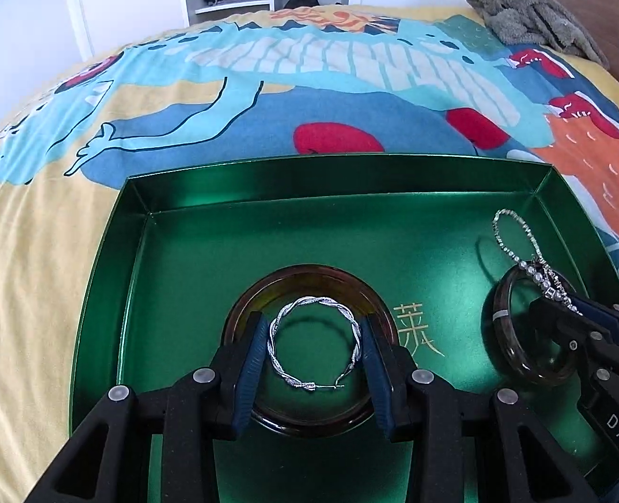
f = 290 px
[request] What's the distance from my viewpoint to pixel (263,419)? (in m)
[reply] Looks like 0.099 m.
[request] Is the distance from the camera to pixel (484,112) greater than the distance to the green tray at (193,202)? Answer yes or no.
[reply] yes
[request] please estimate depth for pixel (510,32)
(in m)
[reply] Close to 0.344 m.
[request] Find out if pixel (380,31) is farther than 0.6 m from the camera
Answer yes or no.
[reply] no
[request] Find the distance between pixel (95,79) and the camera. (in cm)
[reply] The camera is 35.6 cm from pixel (95,79).
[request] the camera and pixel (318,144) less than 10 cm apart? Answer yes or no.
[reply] no
